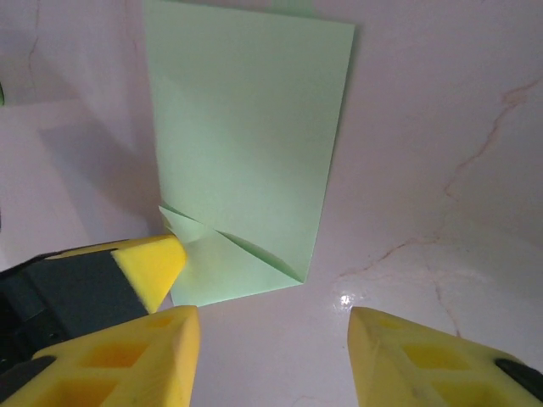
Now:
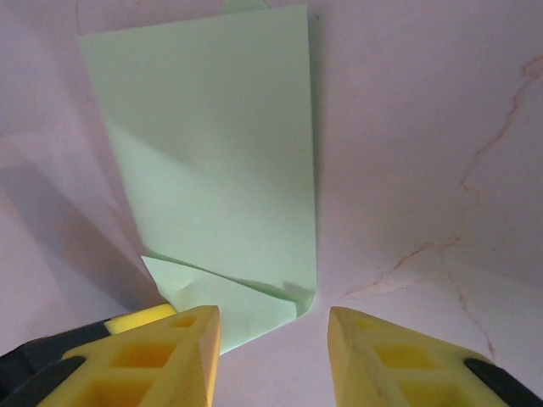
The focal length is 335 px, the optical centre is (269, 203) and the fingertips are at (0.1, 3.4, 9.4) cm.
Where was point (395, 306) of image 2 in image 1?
[381, 290]
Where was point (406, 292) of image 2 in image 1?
[391, 280]
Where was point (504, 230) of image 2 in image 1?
[477, 234]
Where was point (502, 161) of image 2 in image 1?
[480, 175]
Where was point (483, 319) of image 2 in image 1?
[454, 308]
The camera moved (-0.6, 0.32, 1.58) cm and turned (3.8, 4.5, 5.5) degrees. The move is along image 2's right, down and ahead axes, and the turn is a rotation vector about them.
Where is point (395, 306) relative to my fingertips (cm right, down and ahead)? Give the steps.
Same point in image 1: (381, 290)
Lens distortion: small
Corrected for the turn = (381, 290) rotated by (-3.8, -4.5, -5.5) degrees = (363, 302)
Parallax in x = 363 - 395 = -32 px
Pixels from centre = 363 - 269 = 94 px
Depth = (focal length * move right - pixels from centre * move ahead) / parallax = (335 * (-0.6) - 94 * 1.58) / (-32) = (-201 - 148.52) / (-32) = -349.52 / (-32) = 10.9 cm
Right of the camera = (x - centre x) * depth / focal length = (395 - 269) * 10.9 / 335 = 4.1 cm
Down from the camera = (y - centre y) * depth / focal length = (306 - 203) * 10.9 / 335 = 3.4 cm
Offset = (right, down, depth) - fingertips = (4.1, 3.4, 10.9) - (0.1, 3.4, 9.4) = (4.0, 0.0, 1.5) cm
Between the fingers? maybe
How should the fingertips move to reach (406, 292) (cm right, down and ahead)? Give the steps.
Same point in image 1: (391, 280)
Lens distortion: small
Corrected for the turn = (391, 280) rotated by (-3.8, -4.5, -5.5) degrees = (371, 291)
Parallax in x = 371 - 406 = -35 px
Pixels from centre = 371 - 269 = 102 px
Depth = (focal length * move right - pixels from centre * move ahead) / parallax = (335 * (-0.6) - 102 * 1.58) / (-35) = (-201 - 161.16) / (-35) = -362.16 / (-35) = 10.3 cm
Right of the camera = (x - centre x) * depth / focal length = (406 - 269) * 10.3 / 335 = 4.2 cm
Down from the camera = (y - centre y) * depth / focal length = (292 - 203) * 10.3 / 335 = 2.7 cm
Offset = (right, down, depth) - fingertips = (4.2, 2.7, 10.3) - (0.1, 3.4, 9.4) = (4.1, -0.7, 0.9) cm
Between the fingers? maybe
